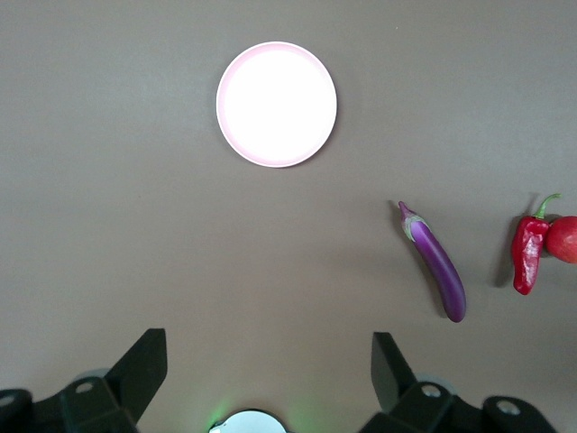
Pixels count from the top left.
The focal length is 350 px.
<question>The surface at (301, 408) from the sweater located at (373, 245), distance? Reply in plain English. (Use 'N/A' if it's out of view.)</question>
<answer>N/A</answer>
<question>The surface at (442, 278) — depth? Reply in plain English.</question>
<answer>The surface at (442, 278) is at a depth of 614 millimetres.</answer>
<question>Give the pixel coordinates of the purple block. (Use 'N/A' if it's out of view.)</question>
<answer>N/A</answer>
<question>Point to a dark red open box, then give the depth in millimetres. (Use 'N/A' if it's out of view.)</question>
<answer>N/A</answer>
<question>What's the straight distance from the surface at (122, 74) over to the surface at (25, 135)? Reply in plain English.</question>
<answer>As the crow flies, the surface at (122, 74) to the surface at (25, 135) is 215 millimetres.</answer>
